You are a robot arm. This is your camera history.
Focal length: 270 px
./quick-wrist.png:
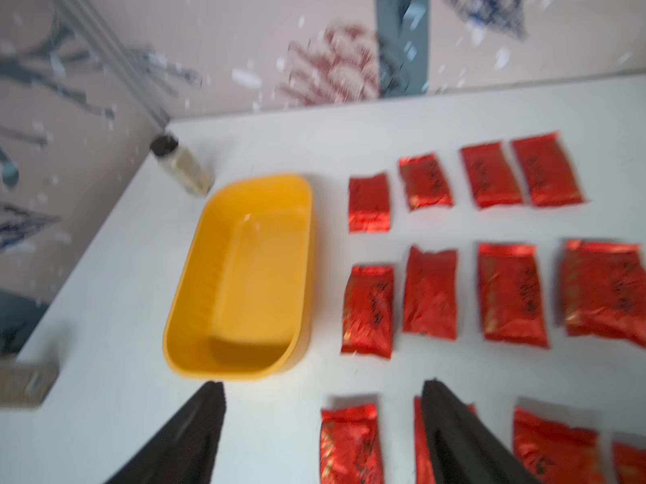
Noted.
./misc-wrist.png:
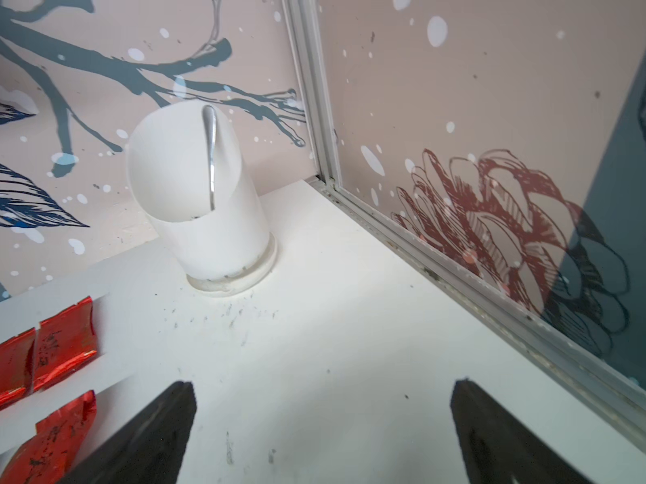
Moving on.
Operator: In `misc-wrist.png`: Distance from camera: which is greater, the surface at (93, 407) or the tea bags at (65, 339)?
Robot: The tea bags at (65, 339).
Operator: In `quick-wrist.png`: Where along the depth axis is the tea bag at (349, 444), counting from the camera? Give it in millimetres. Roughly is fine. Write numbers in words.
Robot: Two hundred fifty-three millimetres.
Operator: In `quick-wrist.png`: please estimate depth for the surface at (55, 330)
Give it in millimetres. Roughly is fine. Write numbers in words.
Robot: Four hundred thirty-five millimetres.
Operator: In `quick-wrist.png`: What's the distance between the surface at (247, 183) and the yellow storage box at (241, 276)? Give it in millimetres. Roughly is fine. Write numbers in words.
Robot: One hundred twenty-six millimetres.
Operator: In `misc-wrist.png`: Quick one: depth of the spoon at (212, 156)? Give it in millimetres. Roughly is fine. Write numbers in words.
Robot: Three hundred eighteen millimetres.
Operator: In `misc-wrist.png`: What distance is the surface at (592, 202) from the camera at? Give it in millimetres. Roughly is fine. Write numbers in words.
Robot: Two hundred thirteen millimetres.
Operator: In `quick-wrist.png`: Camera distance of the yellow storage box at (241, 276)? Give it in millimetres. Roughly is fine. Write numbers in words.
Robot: Three hundred eighty-seven millimetres.
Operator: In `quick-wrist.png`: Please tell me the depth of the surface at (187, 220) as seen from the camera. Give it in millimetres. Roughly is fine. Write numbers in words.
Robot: Four hundred eighty millimetres.
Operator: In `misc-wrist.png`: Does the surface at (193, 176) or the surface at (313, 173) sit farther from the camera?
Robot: The surface at (313, 173).
